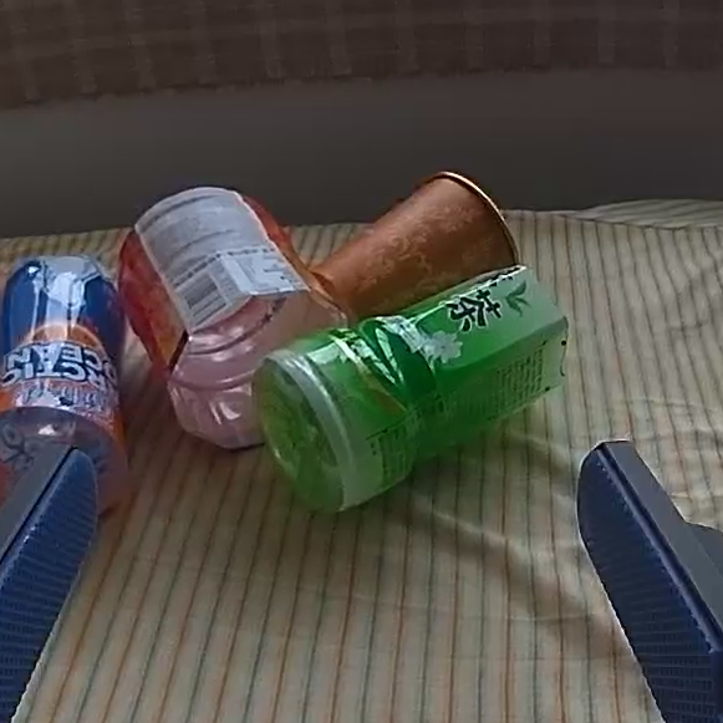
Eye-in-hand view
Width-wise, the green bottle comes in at 5.4cm.
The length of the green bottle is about 12.8cm.
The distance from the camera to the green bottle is 25.9cm.
